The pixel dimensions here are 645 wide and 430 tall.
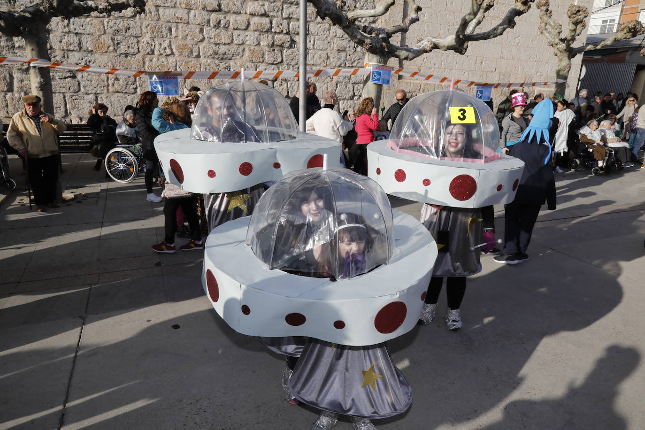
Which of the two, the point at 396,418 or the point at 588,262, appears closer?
the point at 396,418

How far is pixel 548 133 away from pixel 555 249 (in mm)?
1892

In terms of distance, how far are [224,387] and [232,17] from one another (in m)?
10.7

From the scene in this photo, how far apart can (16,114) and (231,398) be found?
5422 millimetres

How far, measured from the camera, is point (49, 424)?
9.06ft

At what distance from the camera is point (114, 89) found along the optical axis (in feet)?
36.3

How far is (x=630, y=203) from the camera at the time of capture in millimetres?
8414

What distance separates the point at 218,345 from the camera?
360 centimetres

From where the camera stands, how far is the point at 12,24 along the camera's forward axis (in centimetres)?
705

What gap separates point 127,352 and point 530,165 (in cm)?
452

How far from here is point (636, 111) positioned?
13156mm

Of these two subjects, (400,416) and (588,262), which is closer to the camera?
(400,416)

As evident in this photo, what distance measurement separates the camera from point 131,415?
284 centimetres

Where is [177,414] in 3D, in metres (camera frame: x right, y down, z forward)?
(-0.94, 1.29, 2.86)

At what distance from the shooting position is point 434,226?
12.2 ft

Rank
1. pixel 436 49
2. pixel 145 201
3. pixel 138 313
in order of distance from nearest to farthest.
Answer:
pixel 138 313 < pixel 145 201 < pixel 436 49

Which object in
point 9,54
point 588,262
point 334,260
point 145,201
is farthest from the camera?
point 9,54

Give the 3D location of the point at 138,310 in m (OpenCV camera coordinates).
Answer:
(-1.69, 0.88, 4.05)

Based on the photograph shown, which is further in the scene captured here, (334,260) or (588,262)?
(588,262)

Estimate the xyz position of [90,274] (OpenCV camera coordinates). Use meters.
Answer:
(-2.48, 0.64, 4.71)

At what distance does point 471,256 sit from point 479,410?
1222 millimetres

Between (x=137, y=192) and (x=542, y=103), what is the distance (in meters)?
6.48

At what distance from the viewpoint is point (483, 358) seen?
141 inches
